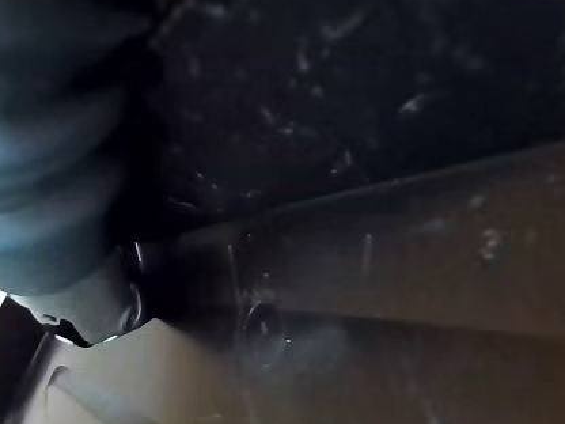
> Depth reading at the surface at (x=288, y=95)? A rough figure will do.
Looks like 6 cm.
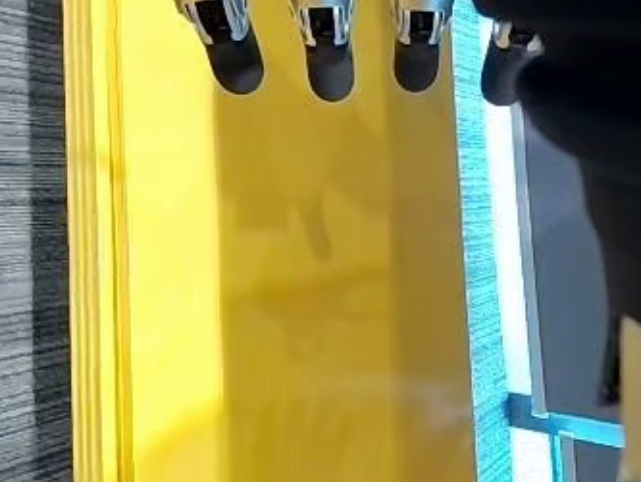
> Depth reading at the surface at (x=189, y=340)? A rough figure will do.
Looks like 37 cm.
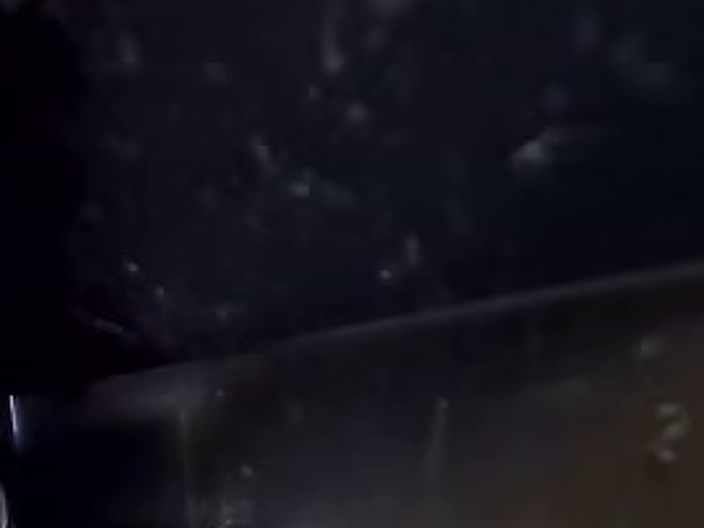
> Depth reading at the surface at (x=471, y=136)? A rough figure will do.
Looks like 7 cm.
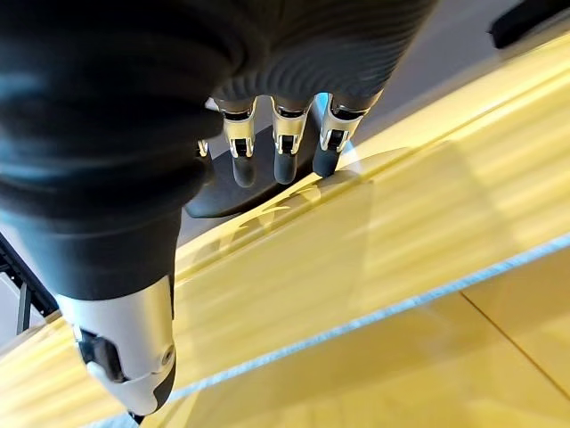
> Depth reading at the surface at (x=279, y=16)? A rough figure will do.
Looks like 6 cm.
